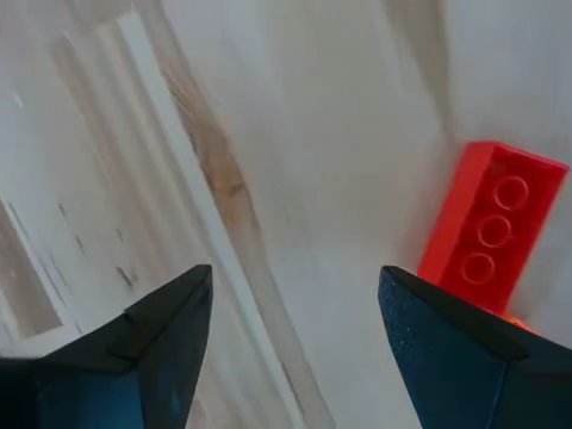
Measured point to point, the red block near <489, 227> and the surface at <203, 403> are 6.0 inches apart.
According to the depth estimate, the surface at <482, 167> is 6.0 inches from the camera.
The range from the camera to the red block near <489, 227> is 6.1 inches.
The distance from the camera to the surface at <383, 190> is 6.8 inches.
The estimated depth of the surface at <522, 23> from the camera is 6.5 inches.
